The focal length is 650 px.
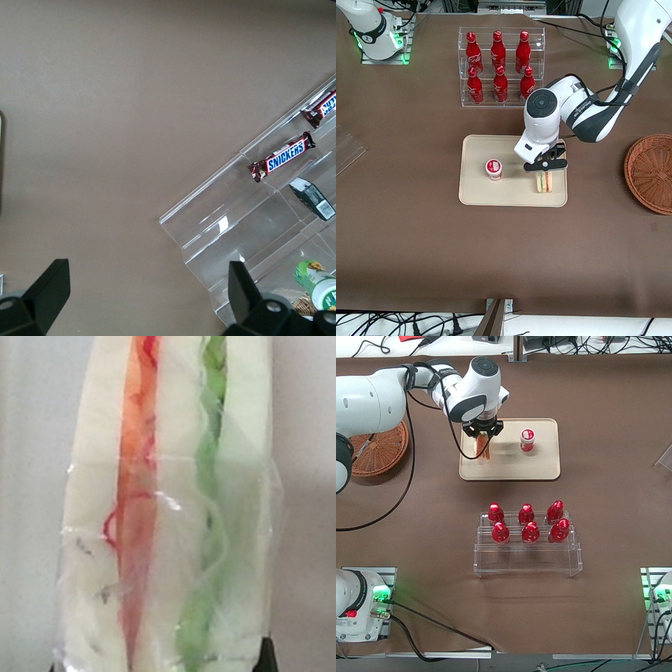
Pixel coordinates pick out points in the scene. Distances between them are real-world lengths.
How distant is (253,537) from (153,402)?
1.72 inches

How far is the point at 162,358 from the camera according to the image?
6.77 inches

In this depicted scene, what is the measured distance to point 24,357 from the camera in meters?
0.24

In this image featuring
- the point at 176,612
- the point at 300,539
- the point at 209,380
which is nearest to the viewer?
the point at 176,612

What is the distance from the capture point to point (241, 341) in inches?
6.87

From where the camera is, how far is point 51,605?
256 mm

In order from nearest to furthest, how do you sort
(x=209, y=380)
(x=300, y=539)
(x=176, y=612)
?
(x=176, y=612) → (x=209, y=380) → (x=300, y=539)

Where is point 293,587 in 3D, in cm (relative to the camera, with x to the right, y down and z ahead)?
(4.5, 3.0, 23.5)

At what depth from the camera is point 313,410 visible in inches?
8.75

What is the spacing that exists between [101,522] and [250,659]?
0.145ft

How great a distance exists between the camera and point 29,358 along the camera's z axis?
0.782ft

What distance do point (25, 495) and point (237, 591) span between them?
128 millimetres

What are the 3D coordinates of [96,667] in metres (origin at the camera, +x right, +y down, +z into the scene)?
(-0.014, 0.032, 0.134)

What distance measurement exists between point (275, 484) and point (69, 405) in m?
0.10

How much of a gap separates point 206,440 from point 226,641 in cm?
4.9

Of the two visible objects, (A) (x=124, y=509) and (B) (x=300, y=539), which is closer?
(A) (x=124, y=509)

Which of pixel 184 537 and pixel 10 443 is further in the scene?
pixel 10 443

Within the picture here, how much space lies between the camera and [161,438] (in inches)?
6.26

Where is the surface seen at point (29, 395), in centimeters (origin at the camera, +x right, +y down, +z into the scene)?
(-5.1, -4.1, 24.1)

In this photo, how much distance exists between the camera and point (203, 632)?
0.14 m

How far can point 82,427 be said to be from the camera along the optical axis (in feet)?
0.53
